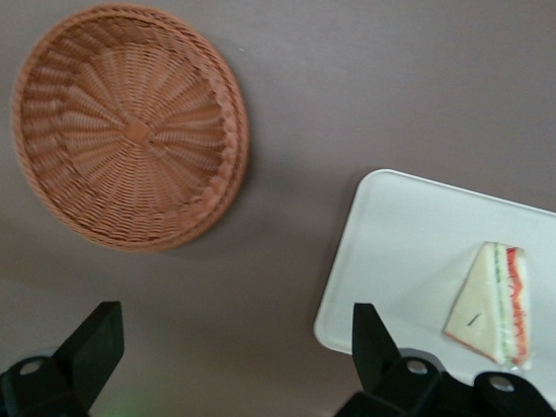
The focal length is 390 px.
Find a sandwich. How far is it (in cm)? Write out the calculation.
Position in the image: (494, 304)
Edges: (481, 354), (523, 257)
Apparent span = sqrt((523 - 481)^2 + (354 - 257)^2) = 106 px
True span ≈ 13.4 cm
Depth = focal length * true span / apparent span = 390 * 13.4 / 106 = 49.3 cm
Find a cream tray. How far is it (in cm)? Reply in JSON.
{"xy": [400, 248], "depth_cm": 51.2}
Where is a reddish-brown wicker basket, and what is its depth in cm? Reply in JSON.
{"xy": [132, 126], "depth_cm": 50.0}
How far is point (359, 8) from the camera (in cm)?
45.7
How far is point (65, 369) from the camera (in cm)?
11.1
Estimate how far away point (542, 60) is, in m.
0.449
